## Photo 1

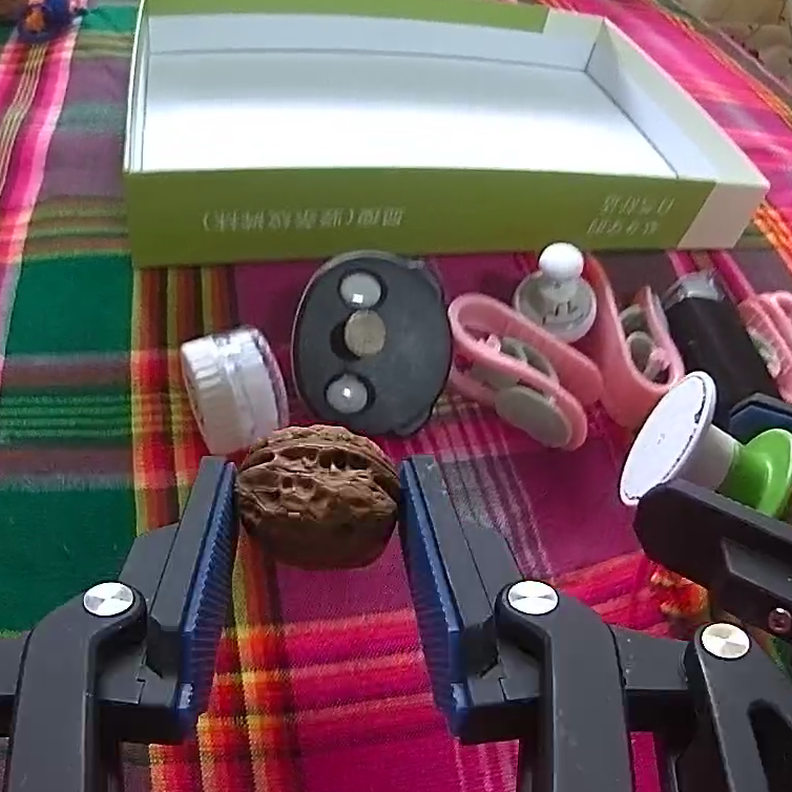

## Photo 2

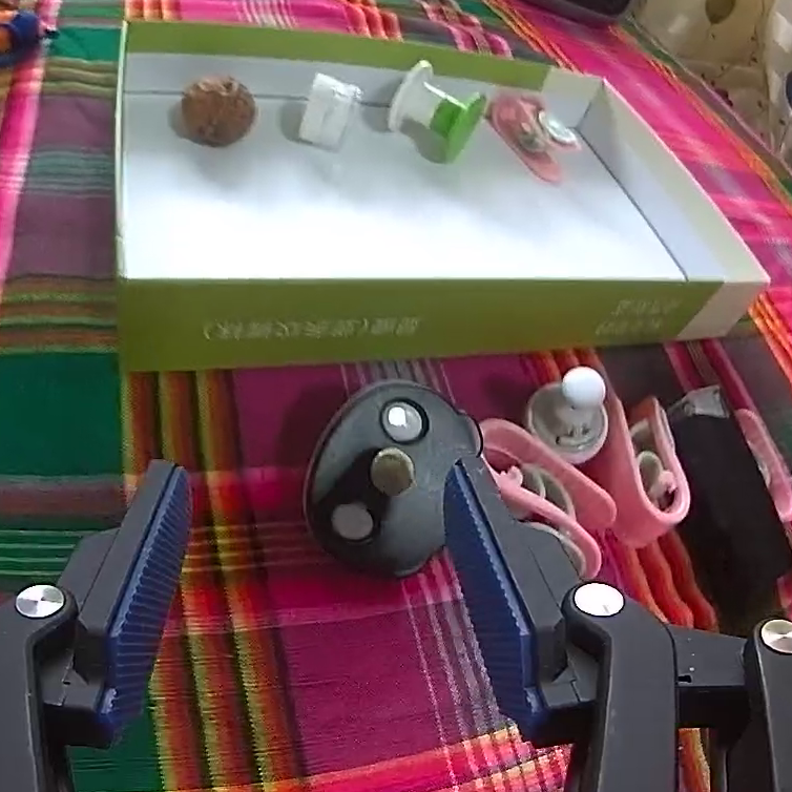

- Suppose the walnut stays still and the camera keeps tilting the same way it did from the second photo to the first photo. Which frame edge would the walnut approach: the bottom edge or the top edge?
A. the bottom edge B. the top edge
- A. the bottom edge
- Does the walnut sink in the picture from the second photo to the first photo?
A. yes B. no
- A. yes
